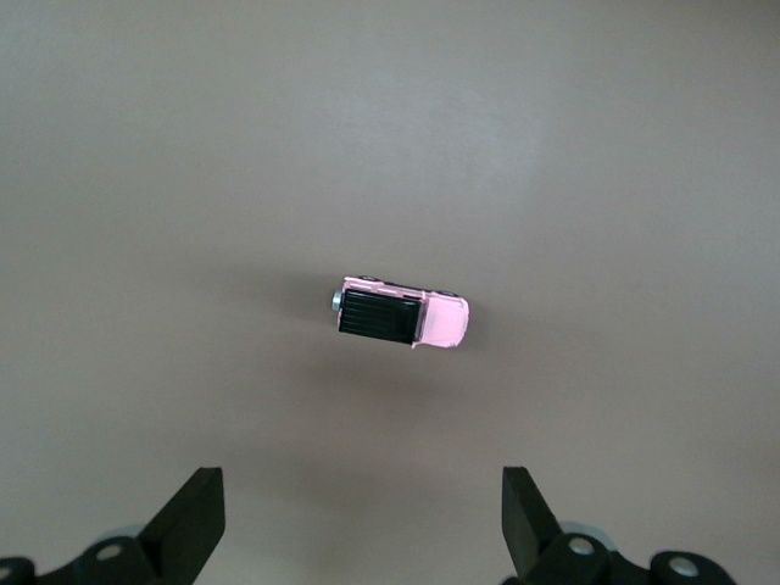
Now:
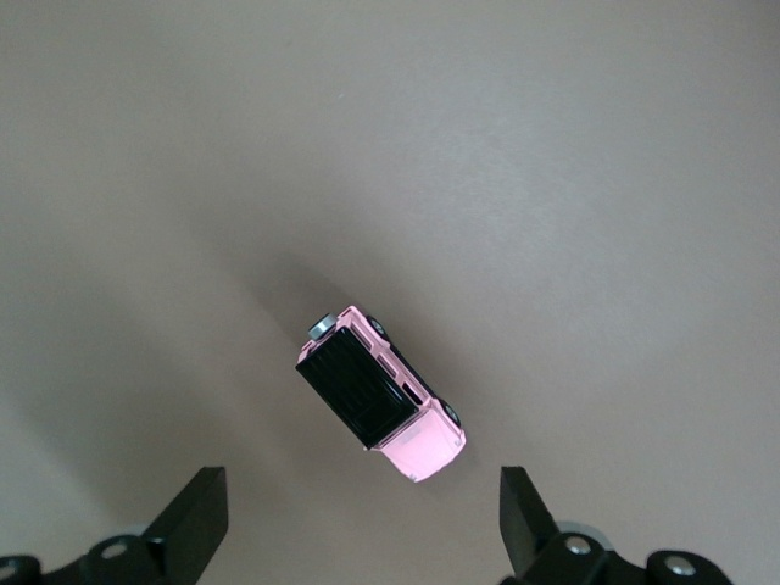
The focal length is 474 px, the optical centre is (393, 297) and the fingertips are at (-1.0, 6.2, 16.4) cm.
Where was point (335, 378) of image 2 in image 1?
[363, 319]
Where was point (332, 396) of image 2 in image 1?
[369, 330]
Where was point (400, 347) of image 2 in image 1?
[392, 280]
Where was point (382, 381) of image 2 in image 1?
[389, 302]
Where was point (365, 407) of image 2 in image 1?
[391, 323]
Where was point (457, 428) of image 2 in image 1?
[455, 298]
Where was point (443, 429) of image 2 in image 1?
[446, 304]
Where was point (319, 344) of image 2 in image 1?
[341, 308]
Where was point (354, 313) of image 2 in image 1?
[348, 280]
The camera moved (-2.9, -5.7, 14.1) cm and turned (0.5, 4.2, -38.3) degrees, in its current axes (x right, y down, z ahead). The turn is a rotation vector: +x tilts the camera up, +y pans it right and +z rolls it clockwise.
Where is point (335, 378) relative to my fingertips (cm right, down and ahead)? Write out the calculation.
Match in image 1: (363, 319)
Lens distortion: small
With the camera's turn undone = (363, 319) rotated by (-0.5, -4.2, 38.3) degrees = (322, 288)
Shift in y = 288 − 378 = -90 px
Pixels from centre = 288 − 297 = -9 px
Depth = (focal length × move down − pixels from centre × move ahead) ÷ shift = (474 × (-5.7) − (-9) × 14.1) ÷ (-90) = (-2701.8 − (-126.9)) ÷ (-90) = -2574.9 ÷ (-90) = 28.6 cm
Right of the camera = (x − centre x) × depth ÷ focal length = (335 − 393) × 28.6 ÷ 474 = -3.5 cm
Down from the camera = (y − centre y) × depth ÷ focal length = (378 − 297) × 28.6 ÷ 474 = 4.9 cm
From the fingertips = (right, down, depth) − fingertips = (-3.5, 4.9, 28.6) − (-1.0, 6.2, 16.4) = (-2.5, -1.3, 12.2) cm
If I closed now, would that point be between the fingertips? no
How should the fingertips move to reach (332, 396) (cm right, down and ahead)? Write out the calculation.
Match in image 1: (369, 330)
Lens distortion: small
With the camera's turn undone = (369, 330) rotated by (-0.5, -4.2, 38.3) degrees = (320, 301)
Shift in y = 301 − 396 = -95 px
Pixels from centre = 301 − 297 = 4 px
Depth = (focal length × move down − pixels from centre × move ahead) ÷ shift = (474 × (-5.7) − 4 × 14.1) ÷ (-95) = (-2701.8 − 56.4) ÷ (-95) = -2758.2 ÷ (-95) = 29.0 cm
Right of the camera = (x − centre x) × depth ÷ focal length = (332 − 393) × 29.0 ÷ 474 = -3.7 cm
Down from the camera = (y − centre y) × depth ÷ focal length = (396 − 297) × 29.0 ÷ 474 = 6.1 cm
From the fingertips = (right, down, depth) − fingertips = (-3.7, 6.1, 29.0) − (-1.0, 6.2, 16.4) = (-2.7, -0.1, 12.6) cm
If I closed now, would that point be between the fingertips? no
